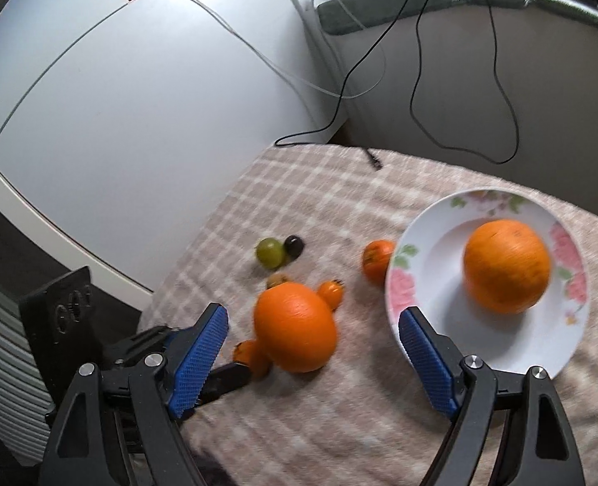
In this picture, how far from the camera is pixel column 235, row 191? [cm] 42.7 cm
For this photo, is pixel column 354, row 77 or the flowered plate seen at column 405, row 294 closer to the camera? the flowered plate seen at column 405, row 294
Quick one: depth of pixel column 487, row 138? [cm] 40.5 cm
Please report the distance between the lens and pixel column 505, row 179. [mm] 446 mm
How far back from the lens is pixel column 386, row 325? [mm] 205 mm
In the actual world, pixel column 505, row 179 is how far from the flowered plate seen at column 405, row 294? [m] 0.512 m
